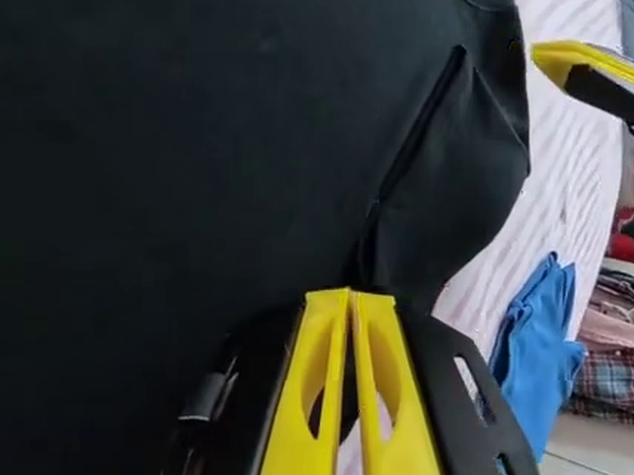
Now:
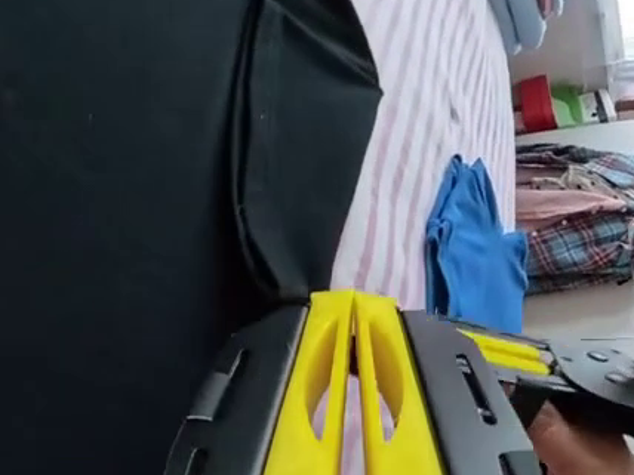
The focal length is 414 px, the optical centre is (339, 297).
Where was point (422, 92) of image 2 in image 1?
[547, 184]
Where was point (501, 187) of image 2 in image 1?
[578, 297]
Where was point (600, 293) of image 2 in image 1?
[625, 433]
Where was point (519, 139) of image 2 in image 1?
[605, 261]
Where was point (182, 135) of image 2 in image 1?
[373, 138]
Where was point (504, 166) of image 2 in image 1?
[585, 280]
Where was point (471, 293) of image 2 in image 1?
[524, 379]
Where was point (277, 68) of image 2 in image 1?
[455, 117]
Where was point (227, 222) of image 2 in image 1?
[377, 226]
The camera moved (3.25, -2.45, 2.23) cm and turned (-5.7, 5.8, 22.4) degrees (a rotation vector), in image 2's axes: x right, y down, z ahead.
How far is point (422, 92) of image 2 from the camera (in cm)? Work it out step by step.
In image 1: (547, 184)
Lens distortion: too large to triangulate
Depth: about 42.2 cm
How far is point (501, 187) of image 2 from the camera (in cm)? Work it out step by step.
In image 1: (578, 297)
Lens distortion: too large to triangulate
Depth: about 74.3 cm
